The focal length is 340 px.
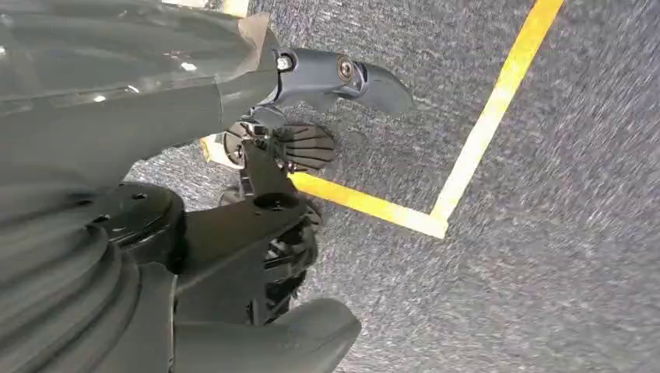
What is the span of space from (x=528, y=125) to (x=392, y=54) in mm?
249

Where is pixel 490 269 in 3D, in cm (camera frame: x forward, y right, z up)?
(65.3, 31.4, -15.7)

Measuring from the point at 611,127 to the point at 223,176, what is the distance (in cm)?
65.5

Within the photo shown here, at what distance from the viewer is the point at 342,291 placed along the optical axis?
27.45 inches

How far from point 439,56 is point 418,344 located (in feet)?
1.940

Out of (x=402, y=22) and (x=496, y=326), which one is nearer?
(x=402, y=22)

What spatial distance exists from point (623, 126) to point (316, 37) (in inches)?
19.90

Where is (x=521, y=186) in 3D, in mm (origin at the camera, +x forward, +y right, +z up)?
(582, 334, 5)

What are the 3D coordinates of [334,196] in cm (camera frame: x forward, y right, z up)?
(61.3, 1.0, -1.5)

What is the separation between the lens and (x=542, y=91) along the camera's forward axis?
0.520 meters

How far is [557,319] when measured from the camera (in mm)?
690

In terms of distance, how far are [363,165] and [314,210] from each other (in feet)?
0.408

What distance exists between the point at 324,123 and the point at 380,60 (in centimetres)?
13.3

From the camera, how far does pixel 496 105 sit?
0.532 m

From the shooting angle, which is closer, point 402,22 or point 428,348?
point 402,22

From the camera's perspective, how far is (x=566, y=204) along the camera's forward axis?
59.0 cm

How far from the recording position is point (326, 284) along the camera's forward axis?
0.693 meters

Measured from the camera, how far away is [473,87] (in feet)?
1.722

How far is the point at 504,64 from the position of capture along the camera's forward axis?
1.668 feet

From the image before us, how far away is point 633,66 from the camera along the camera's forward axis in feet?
1.636
